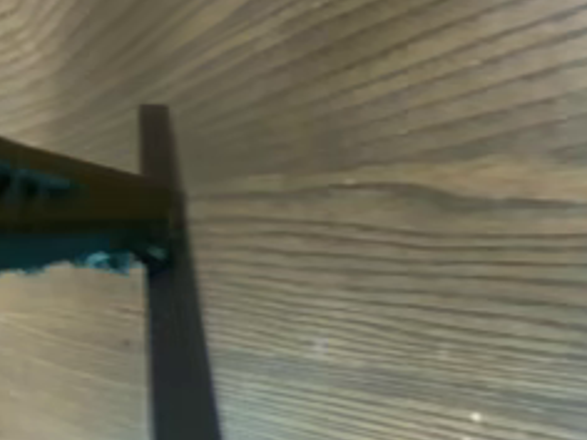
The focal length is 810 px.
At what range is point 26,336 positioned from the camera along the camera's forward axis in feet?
1.561

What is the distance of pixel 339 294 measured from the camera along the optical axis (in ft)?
0.956

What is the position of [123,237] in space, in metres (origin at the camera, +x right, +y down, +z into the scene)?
(-0.024, 0.003, 0.114)

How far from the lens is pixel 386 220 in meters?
0.269

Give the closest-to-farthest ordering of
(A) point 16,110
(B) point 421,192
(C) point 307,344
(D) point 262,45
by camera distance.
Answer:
(B) point 421,192 → (D) point 262,45 → (C) point 307,344 → (A) point 16,110

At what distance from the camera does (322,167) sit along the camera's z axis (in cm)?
28.2

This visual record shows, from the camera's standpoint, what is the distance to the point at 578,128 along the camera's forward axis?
21.9cm

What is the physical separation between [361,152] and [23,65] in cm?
20.9

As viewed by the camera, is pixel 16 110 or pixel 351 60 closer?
pixel 351 60

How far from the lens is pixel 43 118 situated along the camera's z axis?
1.301 ft

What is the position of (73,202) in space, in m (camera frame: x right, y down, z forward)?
(-0.032, -0.002, 0.116)

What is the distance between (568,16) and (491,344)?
0.325 ft

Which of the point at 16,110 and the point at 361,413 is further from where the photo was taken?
the point at 16,110

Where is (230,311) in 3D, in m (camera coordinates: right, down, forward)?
(-0.027, 0.039, 0.337)

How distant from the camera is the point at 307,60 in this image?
0.902 ft

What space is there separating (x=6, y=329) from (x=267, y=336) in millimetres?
240

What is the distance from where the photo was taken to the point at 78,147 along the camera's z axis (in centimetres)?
38.3

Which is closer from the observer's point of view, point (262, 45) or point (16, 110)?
point (262, 45)

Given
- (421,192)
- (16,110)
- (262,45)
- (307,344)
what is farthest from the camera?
(16,110)

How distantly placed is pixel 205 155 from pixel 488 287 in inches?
5.03

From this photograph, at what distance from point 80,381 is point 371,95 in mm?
265

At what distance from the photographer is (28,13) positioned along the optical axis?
383 millimetres

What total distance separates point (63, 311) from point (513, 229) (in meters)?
0.277
